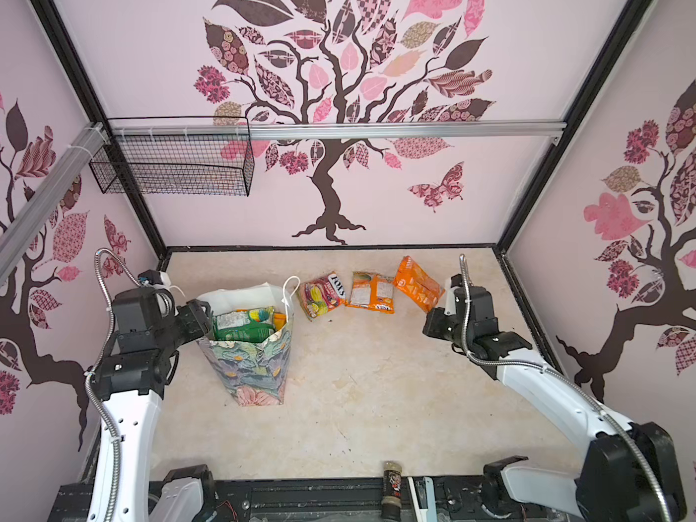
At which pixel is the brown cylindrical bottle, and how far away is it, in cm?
(391, 502), 73.3 cm
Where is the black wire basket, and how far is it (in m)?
(159, 154), 0.961 m
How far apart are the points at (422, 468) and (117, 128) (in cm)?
110.8
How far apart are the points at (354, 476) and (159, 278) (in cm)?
58.7
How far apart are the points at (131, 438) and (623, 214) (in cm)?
102.6
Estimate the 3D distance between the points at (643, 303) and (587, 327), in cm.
12.1
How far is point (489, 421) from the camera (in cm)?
86.9
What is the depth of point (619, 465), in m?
0.413
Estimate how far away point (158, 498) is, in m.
0.587
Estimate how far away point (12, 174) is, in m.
0.660
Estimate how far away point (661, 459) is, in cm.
41.9
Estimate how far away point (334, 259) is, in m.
1.213
